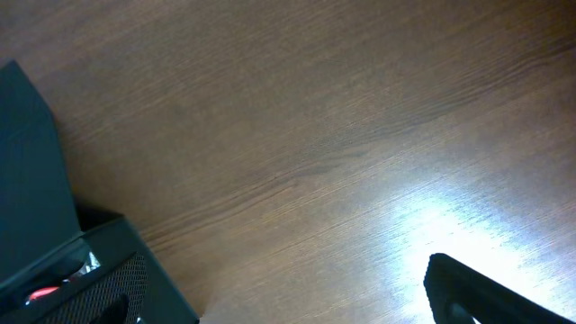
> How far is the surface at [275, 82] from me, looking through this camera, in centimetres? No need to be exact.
38 centimetres
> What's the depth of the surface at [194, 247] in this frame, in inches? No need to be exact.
16 inches
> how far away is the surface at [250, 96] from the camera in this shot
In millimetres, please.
381 millimetres
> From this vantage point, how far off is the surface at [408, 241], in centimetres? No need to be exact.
40 centimetres
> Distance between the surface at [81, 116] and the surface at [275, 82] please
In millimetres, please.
260 millimetres
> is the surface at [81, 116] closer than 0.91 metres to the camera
Yes
